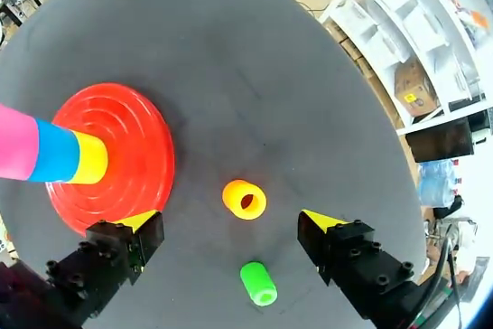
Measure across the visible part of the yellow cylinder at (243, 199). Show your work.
Physical span ≈ 2.8 cm
Endpoints: (231, 212), (257, 186)
Span in the image = √((257 − 231)² + (212 − 186)²) = 37 px
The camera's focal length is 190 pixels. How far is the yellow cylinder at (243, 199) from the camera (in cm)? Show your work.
Distance from the camera = focal length × physical span ÷ span in the image = 190 × 2.8 ÷ 37 = 14.4 cm
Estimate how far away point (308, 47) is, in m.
0.23
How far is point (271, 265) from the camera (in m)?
0.19
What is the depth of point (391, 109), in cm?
113.8
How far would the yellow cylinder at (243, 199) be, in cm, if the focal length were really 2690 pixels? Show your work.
Distance from the camera = focal length × physical span ÷ span in the image = 2690 × 2.8 ÷ 37 = 203.6 cm
